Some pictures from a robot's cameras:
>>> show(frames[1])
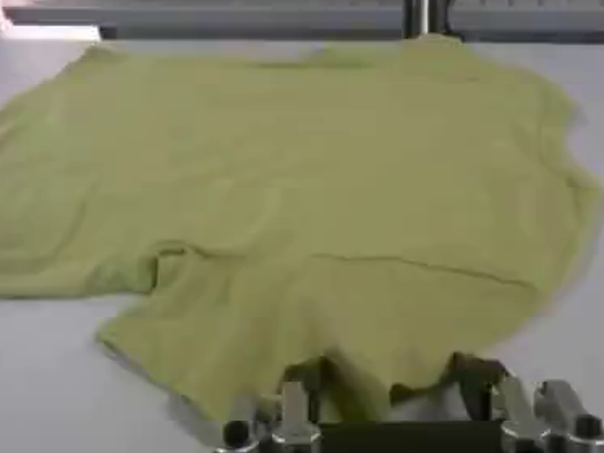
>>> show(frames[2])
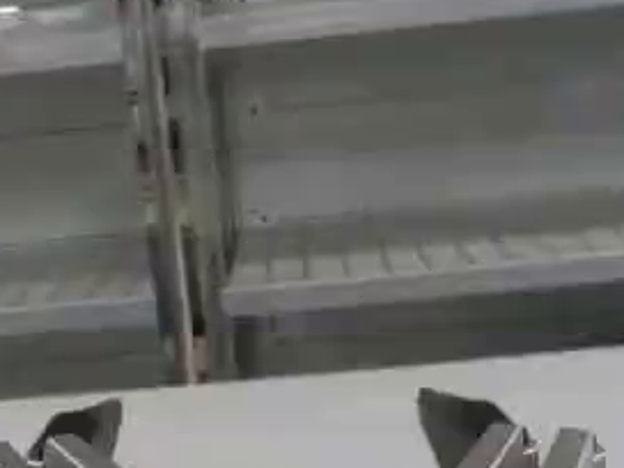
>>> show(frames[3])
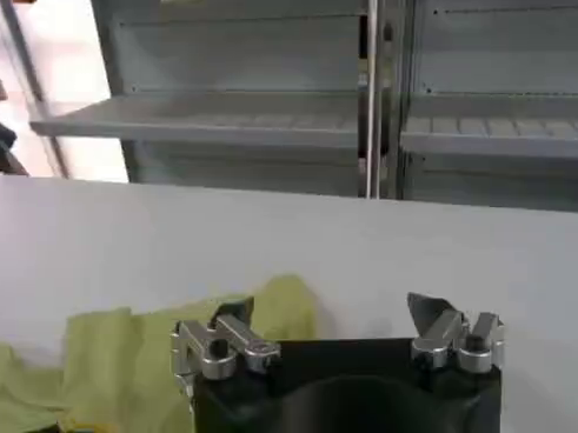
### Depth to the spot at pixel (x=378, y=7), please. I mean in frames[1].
108.3 cm

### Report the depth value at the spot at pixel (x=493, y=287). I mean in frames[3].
25.1 cm

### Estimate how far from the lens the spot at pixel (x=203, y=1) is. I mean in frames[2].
133.7 cm

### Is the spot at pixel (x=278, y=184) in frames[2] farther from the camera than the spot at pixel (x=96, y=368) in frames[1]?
Yes

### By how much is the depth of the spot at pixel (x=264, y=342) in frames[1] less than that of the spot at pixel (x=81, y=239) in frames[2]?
115.7 cm

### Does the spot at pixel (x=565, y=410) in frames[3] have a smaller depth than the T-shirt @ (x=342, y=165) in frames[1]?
Yes

